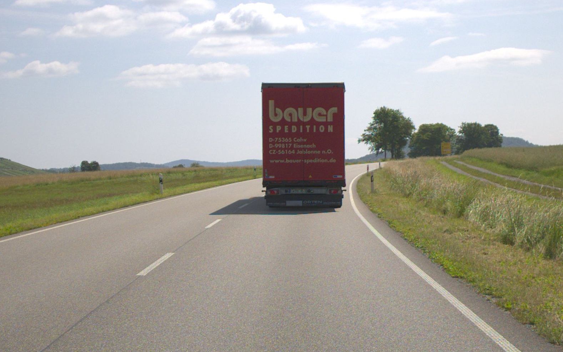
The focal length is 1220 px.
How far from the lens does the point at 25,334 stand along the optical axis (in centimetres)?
1074

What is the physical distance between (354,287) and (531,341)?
179 inches

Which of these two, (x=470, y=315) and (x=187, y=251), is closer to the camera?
(x=470, y=315)

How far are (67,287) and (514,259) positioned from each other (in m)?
7.25

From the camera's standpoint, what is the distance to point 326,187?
122 feet

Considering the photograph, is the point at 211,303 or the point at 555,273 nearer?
the point at 211,303

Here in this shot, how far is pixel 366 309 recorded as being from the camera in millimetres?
12781

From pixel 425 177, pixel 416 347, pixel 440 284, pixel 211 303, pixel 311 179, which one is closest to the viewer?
pixel 416 347

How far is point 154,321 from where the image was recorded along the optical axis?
1164cm

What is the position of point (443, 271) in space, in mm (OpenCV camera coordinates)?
(2272, 1336, 17154)

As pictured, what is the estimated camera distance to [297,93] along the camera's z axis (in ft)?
121

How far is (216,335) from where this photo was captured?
10833 millimetres

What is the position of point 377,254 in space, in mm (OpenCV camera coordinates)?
(1583, 1279, 20108)

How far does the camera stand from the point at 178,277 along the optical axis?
1611cm

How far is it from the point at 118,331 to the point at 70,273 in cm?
605

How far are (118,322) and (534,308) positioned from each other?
4217 millimetres

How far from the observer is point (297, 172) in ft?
121

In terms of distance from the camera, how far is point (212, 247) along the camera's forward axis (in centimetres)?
2149

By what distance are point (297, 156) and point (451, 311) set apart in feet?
79.6

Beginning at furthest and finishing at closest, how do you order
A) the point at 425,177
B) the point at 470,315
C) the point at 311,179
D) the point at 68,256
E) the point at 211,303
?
the point at 425,177 > the point at 311,179 > the point at 68,256 > the point at 211,303 > the point at 470,315

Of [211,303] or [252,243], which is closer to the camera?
[211,303]

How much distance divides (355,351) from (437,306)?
3280 millimetres

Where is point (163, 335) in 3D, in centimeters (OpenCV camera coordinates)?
(-103, 138, 1071)
